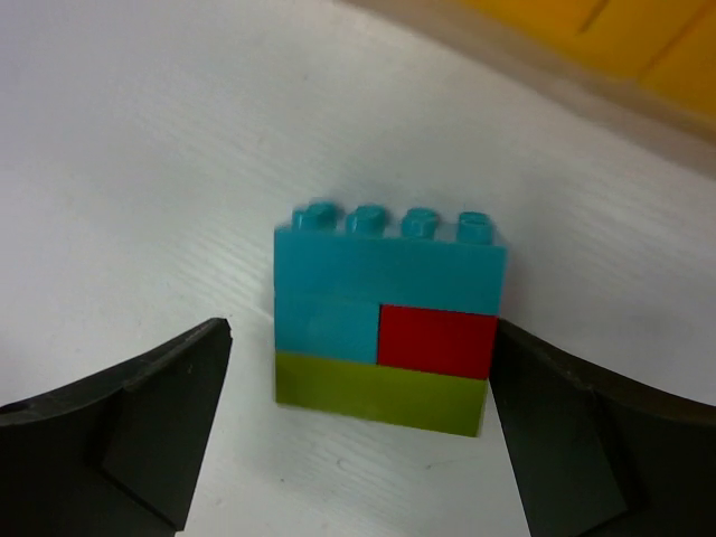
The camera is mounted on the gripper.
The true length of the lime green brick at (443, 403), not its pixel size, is 6 centimetres.
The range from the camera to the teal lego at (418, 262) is 12 centimetres.
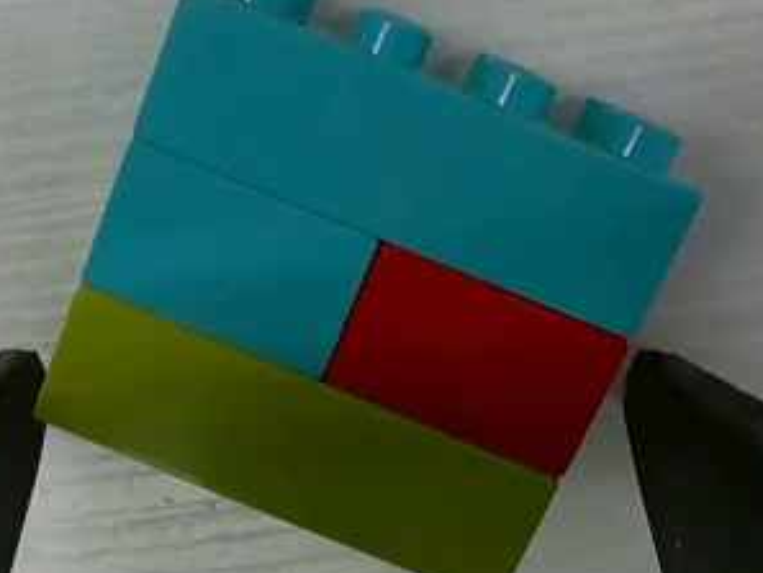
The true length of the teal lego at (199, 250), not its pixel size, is 3 centimetres.
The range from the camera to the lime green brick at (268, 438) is 13 centimetres.
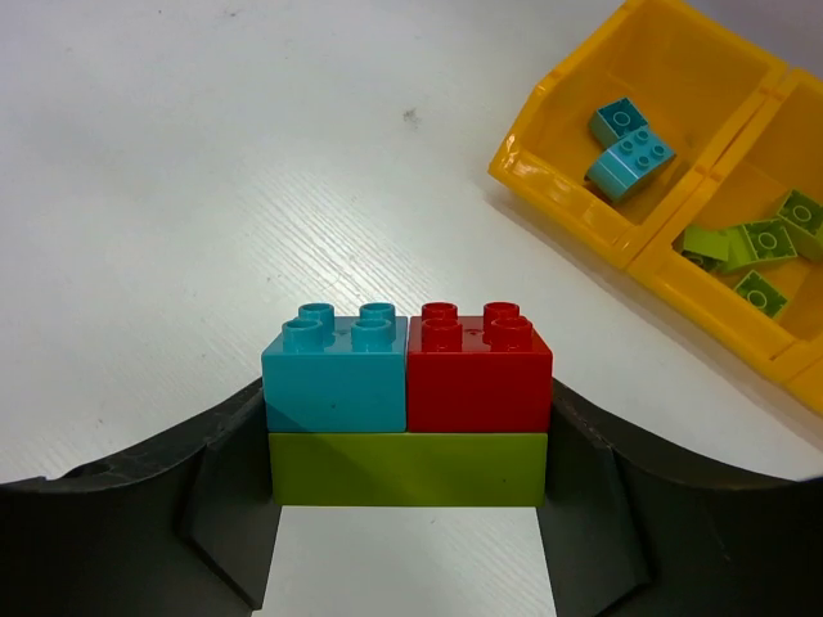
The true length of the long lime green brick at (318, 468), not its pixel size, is 6 centimetres.
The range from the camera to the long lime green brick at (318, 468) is 12 centimetres.
